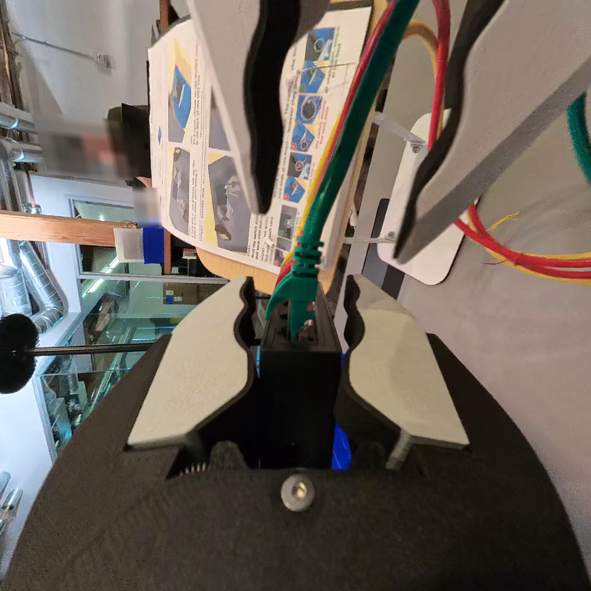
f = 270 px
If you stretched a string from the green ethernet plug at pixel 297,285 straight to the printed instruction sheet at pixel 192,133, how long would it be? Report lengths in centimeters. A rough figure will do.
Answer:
42 cm
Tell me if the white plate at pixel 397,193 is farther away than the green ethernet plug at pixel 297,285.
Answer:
Yep
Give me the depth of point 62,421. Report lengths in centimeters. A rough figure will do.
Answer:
388 cm
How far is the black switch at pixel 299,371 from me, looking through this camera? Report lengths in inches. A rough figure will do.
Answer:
3 in
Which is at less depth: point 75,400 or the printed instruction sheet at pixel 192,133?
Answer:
The printed instruction sheet at pixel 192,133
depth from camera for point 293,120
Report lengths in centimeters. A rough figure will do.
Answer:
32 cm
